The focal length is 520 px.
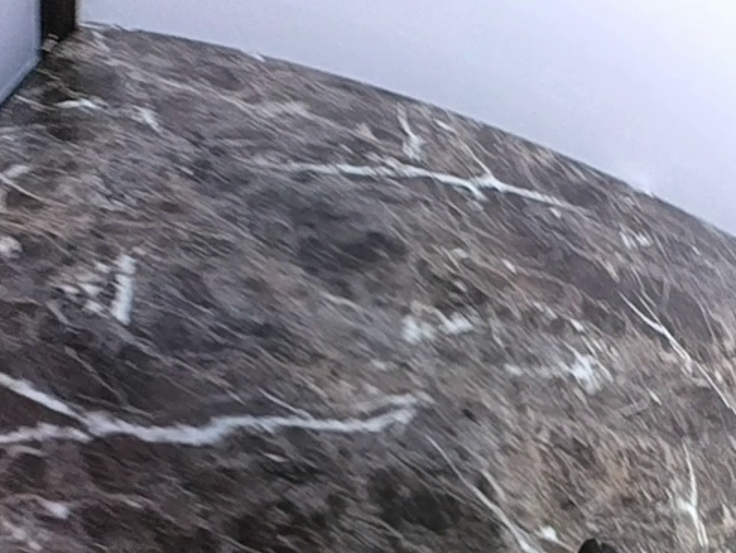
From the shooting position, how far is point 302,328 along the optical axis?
0.818ft

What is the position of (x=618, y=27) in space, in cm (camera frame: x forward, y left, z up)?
(38.8, -22.1, 22.8)

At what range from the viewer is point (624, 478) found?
25.4 cm

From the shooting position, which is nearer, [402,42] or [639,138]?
[402,42]

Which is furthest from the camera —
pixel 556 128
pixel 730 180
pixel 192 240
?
pixel 730 180

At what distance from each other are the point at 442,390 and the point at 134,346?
151 millimetres

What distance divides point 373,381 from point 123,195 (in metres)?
0.169

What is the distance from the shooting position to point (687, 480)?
268 mm

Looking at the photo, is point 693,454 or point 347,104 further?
point 347,104

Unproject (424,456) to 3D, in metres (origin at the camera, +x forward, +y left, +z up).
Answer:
(0.228, -0.026, -0.083)

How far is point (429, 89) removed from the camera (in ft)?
1.479

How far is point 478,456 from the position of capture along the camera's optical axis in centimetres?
23.6

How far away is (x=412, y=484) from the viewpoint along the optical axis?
0.217 metres

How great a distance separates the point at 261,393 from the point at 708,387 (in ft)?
1.089

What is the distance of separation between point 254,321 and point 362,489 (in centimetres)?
9.3

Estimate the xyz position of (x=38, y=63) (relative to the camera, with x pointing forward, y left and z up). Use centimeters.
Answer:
(31.1, 24.8, 16.2)

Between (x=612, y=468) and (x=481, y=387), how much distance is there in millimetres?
94

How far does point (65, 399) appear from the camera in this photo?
18.7 cm

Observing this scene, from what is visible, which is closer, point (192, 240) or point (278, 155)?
point (192, 240)

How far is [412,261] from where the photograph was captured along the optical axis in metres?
0.303

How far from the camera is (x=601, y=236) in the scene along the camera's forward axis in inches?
15.61

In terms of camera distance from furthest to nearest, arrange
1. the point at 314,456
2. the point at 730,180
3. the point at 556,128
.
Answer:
the point at 730,180 → the point at 556,128 → the point at 314,456

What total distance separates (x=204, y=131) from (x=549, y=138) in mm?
337
